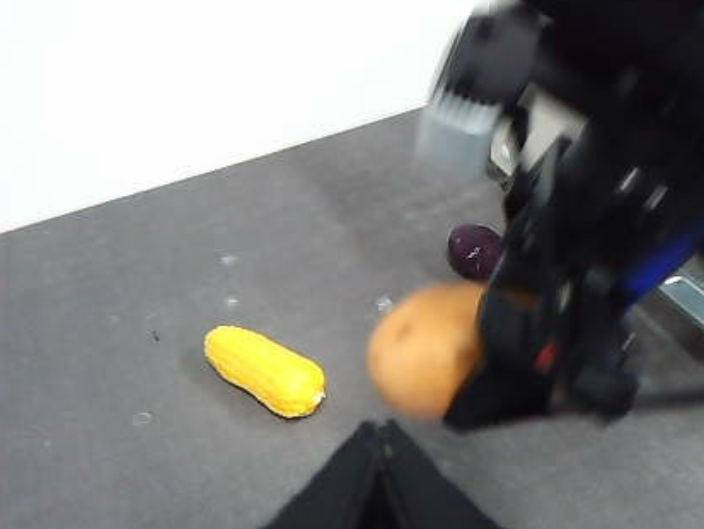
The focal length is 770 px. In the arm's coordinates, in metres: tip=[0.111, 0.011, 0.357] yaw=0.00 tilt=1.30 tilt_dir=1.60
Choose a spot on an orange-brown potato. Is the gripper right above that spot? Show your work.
Orange-brown potato: pixel (423, 347)
Spot straight below the gripper: below the image
Error right in the image ≈ 0.007 m
Error up in the image ≈ 0.174 m
Image right, in the arm's axes = (cos(yaw), sin(yaw)) = (cos(0.00), sin(0.00)) = (1.000, 0.000)
Image up, in the arm's axes = (-sin(yaw), cos(yaw)) = (0.000, 1.000)
Move = error right · image right + error up · image up = 0.007 · (1.000, 0.000) + 0.174 · (0.000, 1.000) = (0.007, 0.174) m
New position = tip + move = (0.111, 0.011) + (0.007, 0.174) = (0.118, 0.185) m
Length of the move = √(0.007² + 0.174²) = 0.174 m
Lined up (within 0.02 m)? 0.174 ≥ 0.02, so no
